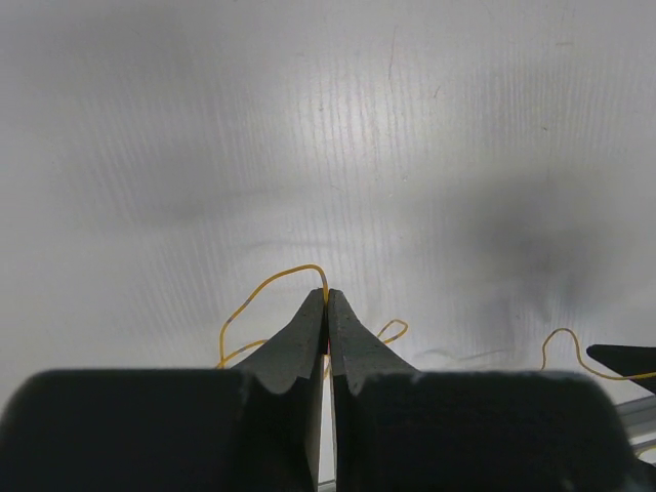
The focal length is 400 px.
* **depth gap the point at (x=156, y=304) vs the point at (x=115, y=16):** 4.9 cm
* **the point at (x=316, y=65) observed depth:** 19.1 cm
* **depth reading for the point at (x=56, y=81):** 17.7 cm
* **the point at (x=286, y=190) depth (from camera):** 21.0 cm
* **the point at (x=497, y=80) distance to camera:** 20.6 cm
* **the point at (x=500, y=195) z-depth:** 23.0 cm
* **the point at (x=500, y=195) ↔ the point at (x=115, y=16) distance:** 21.4 cm
